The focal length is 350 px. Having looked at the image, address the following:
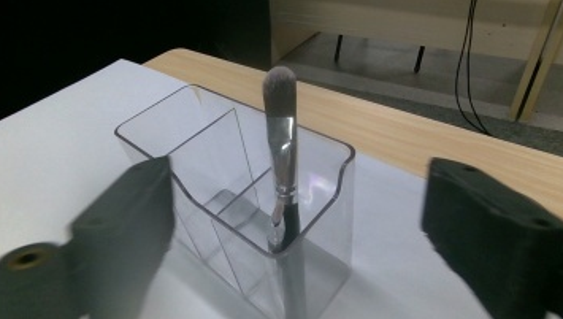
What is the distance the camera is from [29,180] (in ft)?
1.09

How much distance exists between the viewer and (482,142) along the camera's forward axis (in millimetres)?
322

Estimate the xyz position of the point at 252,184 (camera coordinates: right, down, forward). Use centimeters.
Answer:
(-1.5, 1.3, 17.7)

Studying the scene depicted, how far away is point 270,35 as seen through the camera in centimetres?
131.5

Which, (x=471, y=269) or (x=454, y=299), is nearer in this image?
(x=471, y=269)

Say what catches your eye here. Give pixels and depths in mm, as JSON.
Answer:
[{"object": "brush", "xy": [281, 151], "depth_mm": 176}]

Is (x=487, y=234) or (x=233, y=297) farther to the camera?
(x=233, y=297)

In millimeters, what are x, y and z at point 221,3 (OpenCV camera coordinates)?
(-192, -494, 1076)

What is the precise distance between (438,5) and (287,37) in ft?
2.84

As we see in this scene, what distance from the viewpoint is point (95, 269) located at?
0.06 metres

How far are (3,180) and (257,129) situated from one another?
30.5 cm

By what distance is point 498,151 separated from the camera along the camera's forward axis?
31.1 centimetres

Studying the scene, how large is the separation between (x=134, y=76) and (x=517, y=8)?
1153mm

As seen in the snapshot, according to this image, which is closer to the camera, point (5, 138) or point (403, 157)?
point (403, 157)

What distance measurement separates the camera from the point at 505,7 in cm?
108.0

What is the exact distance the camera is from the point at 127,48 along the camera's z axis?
34.01 inches

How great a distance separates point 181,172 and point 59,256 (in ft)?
0.45

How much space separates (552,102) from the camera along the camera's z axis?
1.34 meters
